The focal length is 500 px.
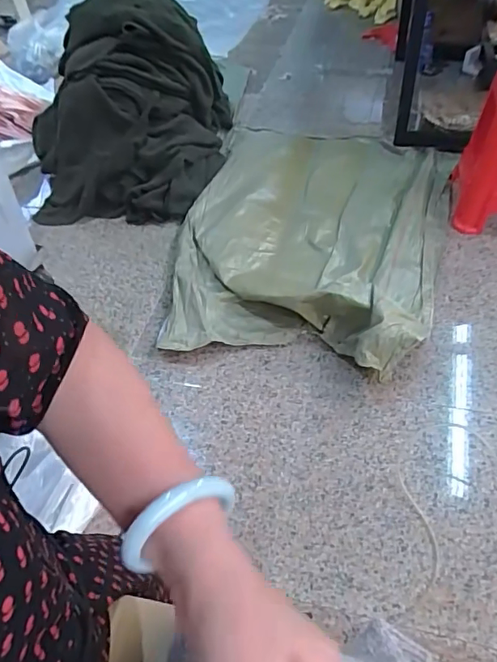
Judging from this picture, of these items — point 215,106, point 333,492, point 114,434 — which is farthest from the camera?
point 215,106

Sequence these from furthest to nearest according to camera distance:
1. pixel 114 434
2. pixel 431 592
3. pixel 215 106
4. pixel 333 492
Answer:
pixel 215 106, pixel 333 492, pixel 431 592, pixel 114 434

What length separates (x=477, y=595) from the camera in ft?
3.56

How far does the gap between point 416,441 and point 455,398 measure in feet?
0.64

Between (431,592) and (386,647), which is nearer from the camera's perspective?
(386,647)

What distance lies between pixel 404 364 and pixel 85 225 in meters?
1.38

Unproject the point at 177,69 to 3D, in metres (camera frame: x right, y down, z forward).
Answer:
(-0.282, -1.049, 2.088)

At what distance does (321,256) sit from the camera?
1.87 metres

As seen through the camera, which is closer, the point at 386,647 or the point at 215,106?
the point at 386,647

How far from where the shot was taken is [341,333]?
5.147 feet

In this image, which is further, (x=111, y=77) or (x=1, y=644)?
(x=111, y=77)

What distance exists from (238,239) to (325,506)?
1032mm

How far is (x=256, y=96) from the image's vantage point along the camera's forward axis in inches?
106.93

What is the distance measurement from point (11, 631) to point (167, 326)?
1.46 meters

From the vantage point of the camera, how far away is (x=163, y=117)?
2075mm

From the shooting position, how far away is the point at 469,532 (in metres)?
1.17

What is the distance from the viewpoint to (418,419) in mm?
1393

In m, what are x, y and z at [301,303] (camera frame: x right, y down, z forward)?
(0.165, -0.080, 1.541)

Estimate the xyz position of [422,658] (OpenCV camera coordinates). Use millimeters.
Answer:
(160, 300, 436)

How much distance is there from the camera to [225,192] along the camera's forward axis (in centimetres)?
212.0

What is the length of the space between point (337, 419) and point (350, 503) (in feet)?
0.82

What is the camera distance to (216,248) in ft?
6.13

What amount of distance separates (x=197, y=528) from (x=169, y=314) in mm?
1498
